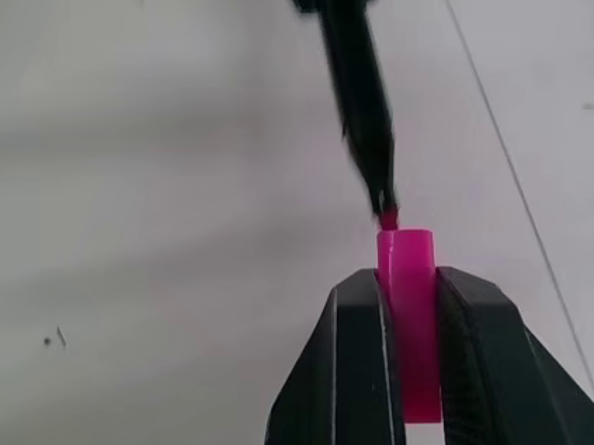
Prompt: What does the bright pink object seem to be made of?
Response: Smooth plastic, it seems

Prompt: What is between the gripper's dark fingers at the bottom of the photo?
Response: A bright pink, bar-shaped object

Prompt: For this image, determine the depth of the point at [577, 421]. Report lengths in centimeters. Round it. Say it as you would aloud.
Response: six centimetres

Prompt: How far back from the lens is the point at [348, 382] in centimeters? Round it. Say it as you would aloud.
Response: seven centimetres

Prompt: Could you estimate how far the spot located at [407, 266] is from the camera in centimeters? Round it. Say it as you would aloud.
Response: nine centimetres

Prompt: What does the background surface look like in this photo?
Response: It is a plain, pale whitish-grey surface with a thin dark line and a few small dark marks.

